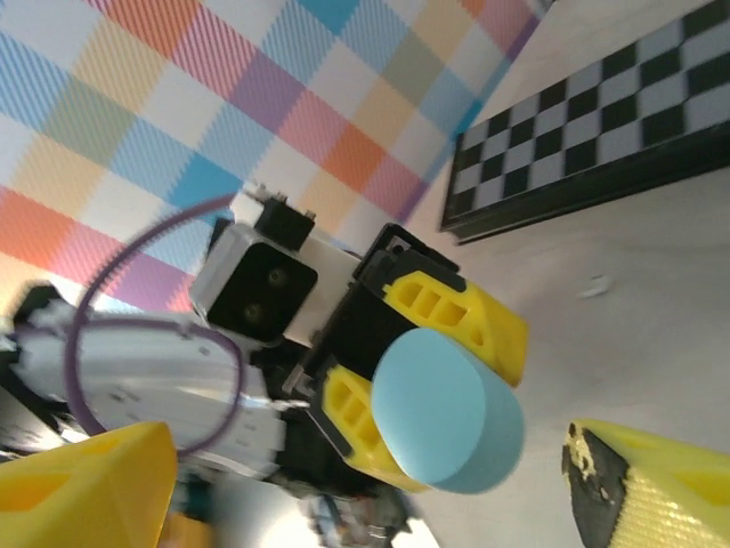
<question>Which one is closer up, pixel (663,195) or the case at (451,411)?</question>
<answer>case at (451,411)</answer>
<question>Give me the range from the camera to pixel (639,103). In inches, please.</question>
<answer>17.9</answer>
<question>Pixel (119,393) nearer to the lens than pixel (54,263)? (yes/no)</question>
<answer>Yes</answer>
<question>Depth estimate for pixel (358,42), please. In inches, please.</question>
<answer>27.3</answer>
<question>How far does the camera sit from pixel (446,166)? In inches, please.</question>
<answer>29.6</answer>
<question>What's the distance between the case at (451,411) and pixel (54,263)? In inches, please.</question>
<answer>27.4</answer>
